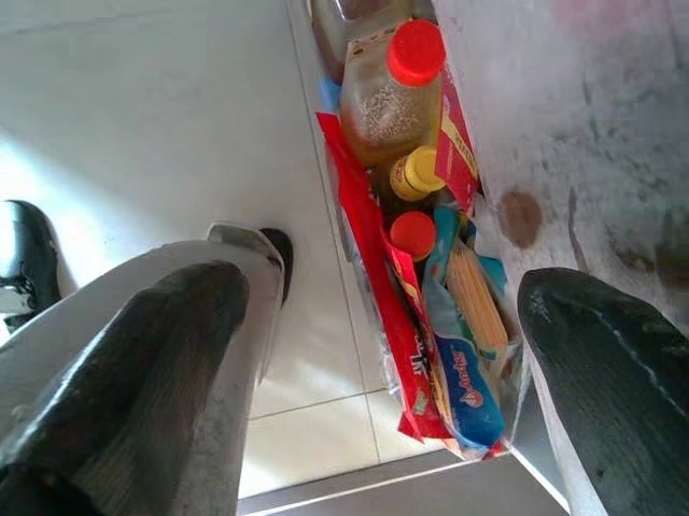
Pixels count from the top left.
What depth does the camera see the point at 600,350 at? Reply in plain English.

The point at 600,350 is at a depth of 70 mm.

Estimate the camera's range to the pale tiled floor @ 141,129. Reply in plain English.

In this image, the depth of the pale tiled floor @ 141,129 is roughly 606 mm.

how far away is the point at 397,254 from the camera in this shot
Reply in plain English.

The z-distance from the camera to the point at 397,254 is 349 mm.

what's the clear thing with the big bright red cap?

a plastic bottle

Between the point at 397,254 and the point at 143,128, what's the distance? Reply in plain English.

Measured in 3D, the distance from the point at 397,254 to the point at 143,128 is 448 mm.

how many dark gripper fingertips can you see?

There are two, one on each side.

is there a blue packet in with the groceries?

Yes, there's a blue packet at the near end.

